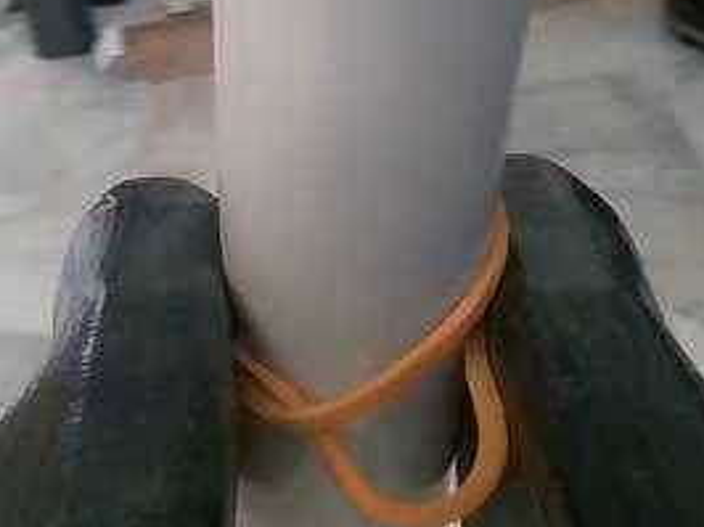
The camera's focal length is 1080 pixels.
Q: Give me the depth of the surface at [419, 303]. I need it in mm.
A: 76 mm
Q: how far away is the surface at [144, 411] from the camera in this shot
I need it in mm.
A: 62 mm
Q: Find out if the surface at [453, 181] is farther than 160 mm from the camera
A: no
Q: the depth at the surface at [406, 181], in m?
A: 0.069 m
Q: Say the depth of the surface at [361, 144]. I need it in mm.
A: 68 mm
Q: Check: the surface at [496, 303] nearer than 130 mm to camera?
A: yes
